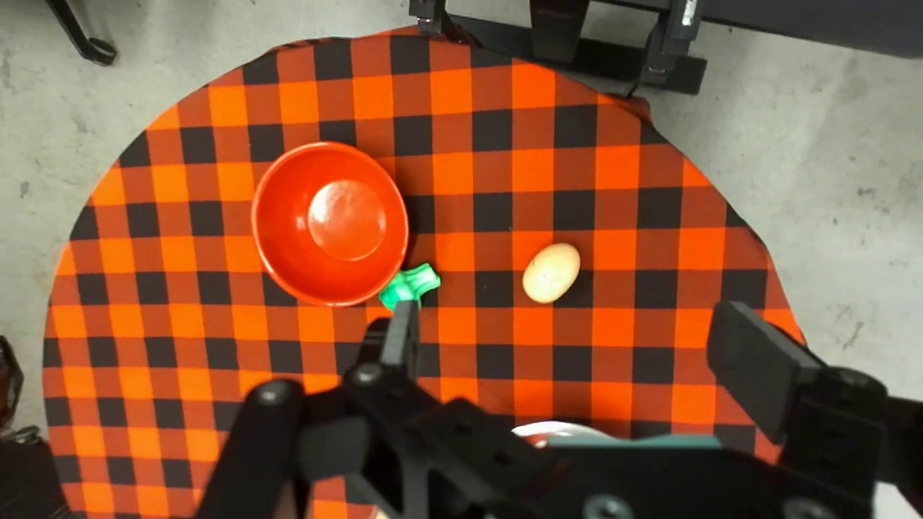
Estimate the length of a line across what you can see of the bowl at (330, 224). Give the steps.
Real size ≈ 16.1 cm
Edges: (307, 145), (353, 304)
Size in the image = √((353 - 307)² + (304 - 145)²) = 166 px
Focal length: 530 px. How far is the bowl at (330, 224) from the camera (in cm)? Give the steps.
Depth = focal length × real size / size in the image = 530 × 16.1 / 166 = 51.4 cm
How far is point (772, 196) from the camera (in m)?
1.163
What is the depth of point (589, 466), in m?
0.089
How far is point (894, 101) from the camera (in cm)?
108.9
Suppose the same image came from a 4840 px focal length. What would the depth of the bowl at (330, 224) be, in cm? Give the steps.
Depth = focal length × real size / size in the image = 4840 × 16.1 / 166 = 469.4 cm
